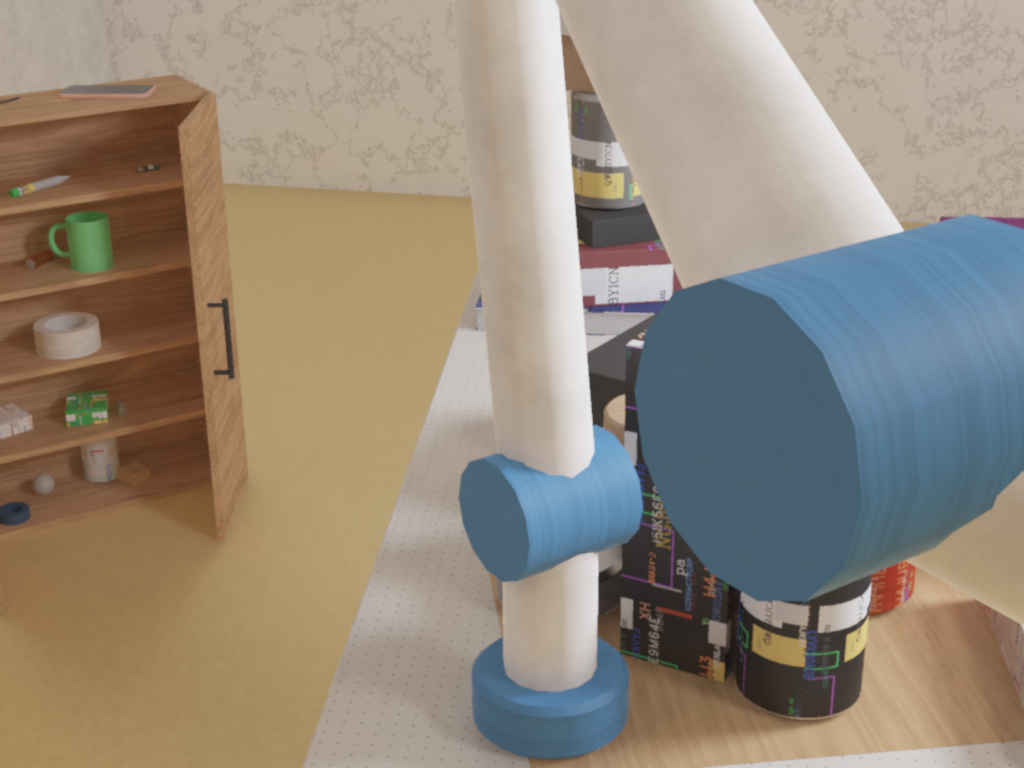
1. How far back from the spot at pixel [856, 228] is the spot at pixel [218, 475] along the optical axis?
2.37 metres
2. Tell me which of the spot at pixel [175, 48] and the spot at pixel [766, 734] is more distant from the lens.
the spot at pixel [175, 48]
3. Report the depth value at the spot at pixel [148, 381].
3.01 metres
